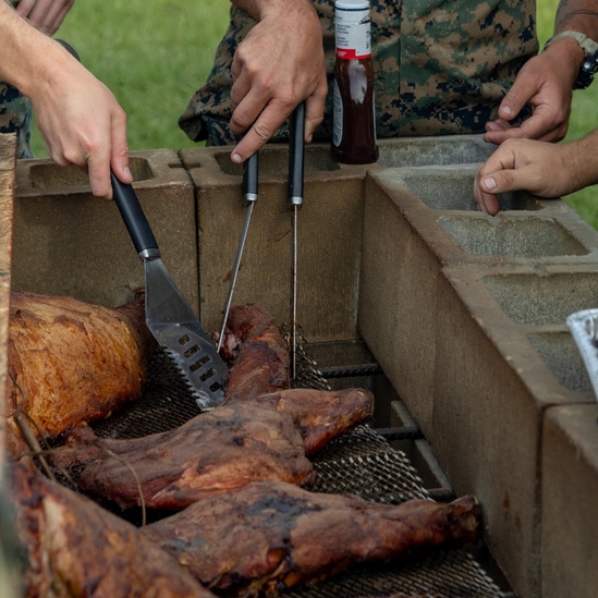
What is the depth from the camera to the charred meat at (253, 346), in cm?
334.0
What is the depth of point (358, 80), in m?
3.617
